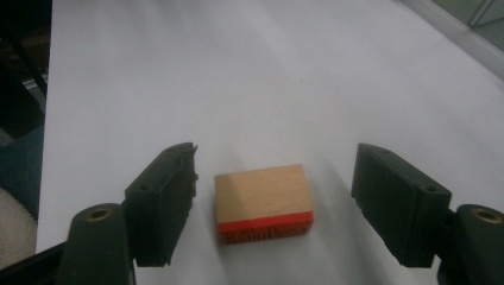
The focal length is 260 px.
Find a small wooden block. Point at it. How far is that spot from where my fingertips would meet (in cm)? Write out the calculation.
Where the fingertips would meet: pixel (272, 157), depth ≈ 11.2 cm
Small wooden block: pixel (263, 201), depth ≈ 9.9 cm
Forward = object depth - fingertip depth = 9.9 - 11.2 = -1.3 cm
Right of the fingertips ≈ -0.4 cm
Down from the fingertips ≈ 1.6 cm
Straight-line distance = √(forward² + right² + down²) = √((-1.3)² + (-0.4)² + 1.6²) = 2.1 cm
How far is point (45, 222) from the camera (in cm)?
11.4
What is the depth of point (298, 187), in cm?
10.1
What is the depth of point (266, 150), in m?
0.125
